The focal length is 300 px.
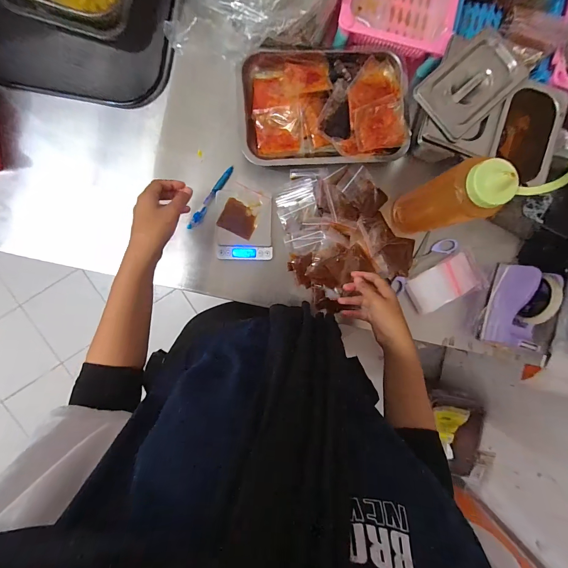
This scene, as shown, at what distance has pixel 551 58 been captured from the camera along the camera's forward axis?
1.704 feet

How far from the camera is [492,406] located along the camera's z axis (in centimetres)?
105.5

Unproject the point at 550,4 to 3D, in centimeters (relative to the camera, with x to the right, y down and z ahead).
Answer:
(47.5, -49.8, 54.1)

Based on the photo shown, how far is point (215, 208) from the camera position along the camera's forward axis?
21.90 inches

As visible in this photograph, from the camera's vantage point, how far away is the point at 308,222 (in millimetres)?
547

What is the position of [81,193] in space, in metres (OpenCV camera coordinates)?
(-0.370, -0.166, 0.556)

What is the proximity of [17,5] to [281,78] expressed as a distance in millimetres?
432

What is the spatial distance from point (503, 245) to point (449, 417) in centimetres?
78.2

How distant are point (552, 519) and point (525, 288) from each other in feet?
2.47

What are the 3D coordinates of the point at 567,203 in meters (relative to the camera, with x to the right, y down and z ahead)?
(0.508, -0.144, 0.544)

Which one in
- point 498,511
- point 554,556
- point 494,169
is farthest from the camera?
point 498,511

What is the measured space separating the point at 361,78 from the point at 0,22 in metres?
0.60

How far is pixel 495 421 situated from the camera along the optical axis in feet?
3.42

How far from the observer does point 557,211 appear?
56.0cm

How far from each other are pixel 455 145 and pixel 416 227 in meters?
0.14

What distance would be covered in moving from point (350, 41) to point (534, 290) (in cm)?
54.8

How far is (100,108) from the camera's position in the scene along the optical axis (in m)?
0.51

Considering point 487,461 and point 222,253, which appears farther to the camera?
point 487,461

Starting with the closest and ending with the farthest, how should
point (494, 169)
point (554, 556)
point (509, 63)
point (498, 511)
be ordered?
point (494, 169), point (509, 63), point (554, 556), point (498, 511)

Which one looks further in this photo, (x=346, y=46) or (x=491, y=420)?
(x=491, y=420)

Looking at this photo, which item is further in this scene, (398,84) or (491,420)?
(491,420)

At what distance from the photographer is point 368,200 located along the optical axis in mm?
570

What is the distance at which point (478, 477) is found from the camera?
1046mm
